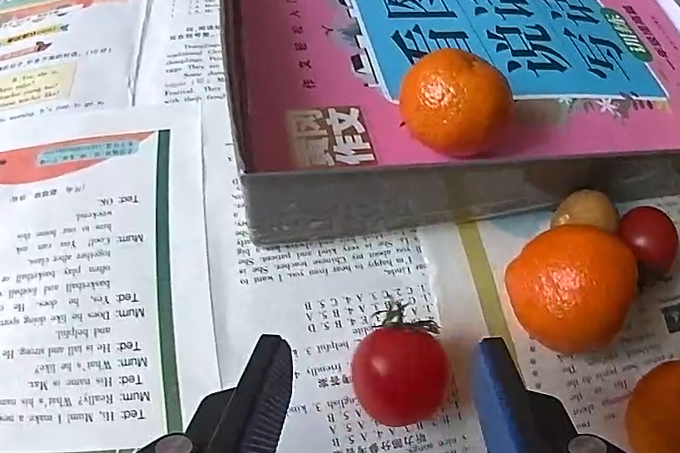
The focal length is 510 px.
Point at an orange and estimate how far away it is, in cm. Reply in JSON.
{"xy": [570, 285], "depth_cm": 14.7}
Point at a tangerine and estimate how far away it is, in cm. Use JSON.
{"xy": [677, 420], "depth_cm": 13.3}
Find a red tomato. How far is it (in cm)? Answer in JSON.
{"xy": [648, 232], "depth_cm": 17.7}
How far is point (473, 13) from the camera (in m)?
0.26
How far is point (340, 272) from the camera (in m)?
0.17
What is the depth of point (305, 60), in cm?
21.7
